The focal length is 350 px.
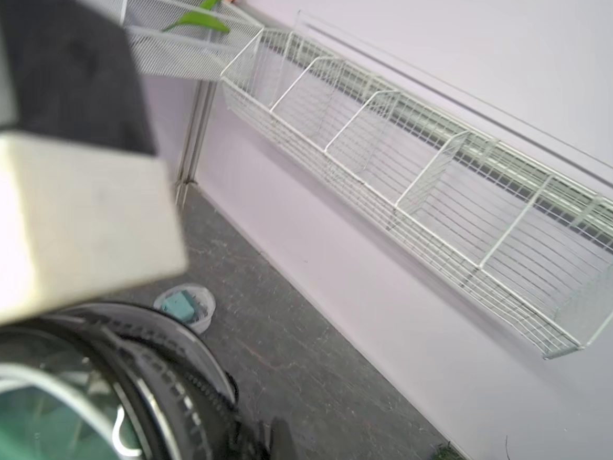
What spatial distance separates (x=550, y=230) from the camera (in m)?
0.485

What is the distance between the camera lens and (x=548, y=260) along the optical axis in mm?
489

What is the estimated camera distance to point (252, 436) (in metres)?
0.089

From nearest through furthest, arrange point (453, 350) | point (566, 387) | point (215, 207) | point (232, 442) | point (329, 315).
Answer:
point (232, 442) → point (566, 387) → point (453, 350) → point (329, 315) → point (215, 207)

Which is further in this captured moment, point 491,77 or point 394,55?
point 394,55

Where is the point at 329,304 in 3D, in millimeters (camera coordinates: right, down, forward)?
(42, 139, 711)

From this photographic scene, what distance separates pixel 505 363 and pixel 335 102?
455mm

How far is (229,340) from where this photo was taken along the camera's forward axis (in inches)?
22.19

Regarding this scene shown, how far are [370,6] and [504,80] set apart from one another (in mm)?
219

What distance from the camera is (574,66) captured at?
1.449 ft

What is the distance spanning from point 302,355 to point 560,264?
0.380 meters

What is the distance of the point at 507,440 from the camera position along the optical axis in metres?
0.554

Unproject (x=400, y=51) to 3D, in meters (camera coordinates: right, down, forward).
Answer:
(0.132, -0.242, 0.546)

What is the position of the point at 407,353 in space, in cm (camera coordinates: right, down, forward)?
(16.7, 19.7, 62.6)

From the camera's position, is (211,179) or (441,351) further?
(211,179)

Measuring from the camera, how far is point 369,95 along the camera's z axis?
1.913ft

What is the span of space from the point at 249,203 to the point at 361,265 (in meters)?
0.289

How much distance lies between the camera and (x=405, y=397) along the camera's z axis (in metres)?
0.635

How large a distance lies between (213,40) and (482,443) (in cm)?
79.2

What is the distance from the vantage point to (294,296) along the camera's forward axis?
2.347 feet

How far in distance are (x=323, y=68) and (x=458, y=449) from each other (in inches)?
24.55

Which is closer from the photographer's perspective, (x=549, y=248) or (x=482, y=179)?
(x=549, y=248)

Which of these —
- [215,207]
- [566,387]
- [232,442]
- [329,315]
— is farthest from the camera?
[215,207]
